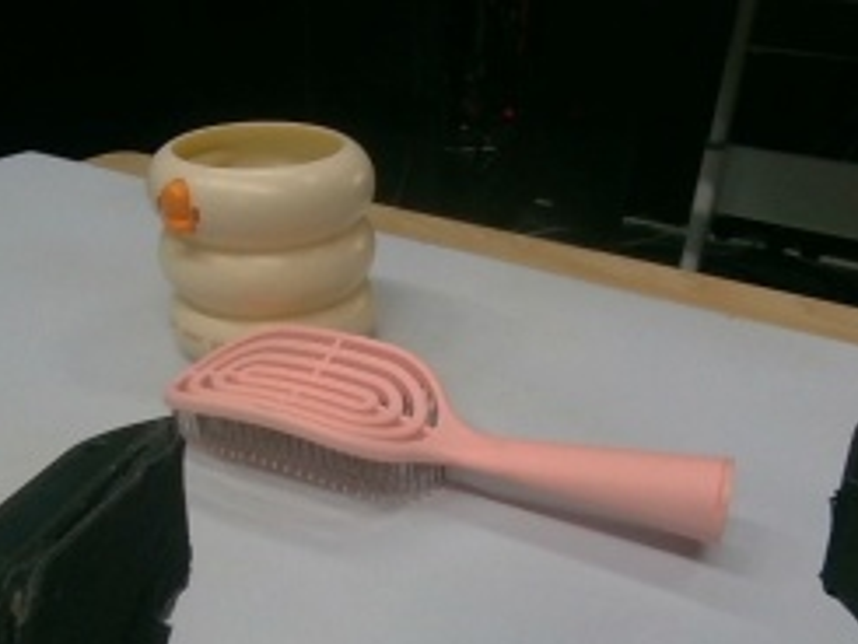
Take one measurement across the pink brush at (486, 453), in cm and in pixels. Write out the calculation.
Real span ≈ 21.6 cm
Opposite edges: (195, 366), (721, 524)
Span in pixels = √((721 - 195)² + (524 - 366)²) = 549 px
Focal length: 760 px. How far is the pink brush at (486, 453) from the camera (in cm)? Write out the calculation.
Depth = focal length · real span / span in pixels = 760 · 21.6 / 549 = 29.9 cm
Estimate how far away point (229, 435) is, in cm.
30.7
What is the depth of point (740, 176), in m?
1.64
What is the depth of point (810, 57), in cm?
169.5
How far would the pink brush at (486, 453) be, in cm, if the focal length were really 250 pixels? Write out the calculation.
Depth = focal length · real span / span in pixels = 250 · 21.6 / 549 = 9.8 cm
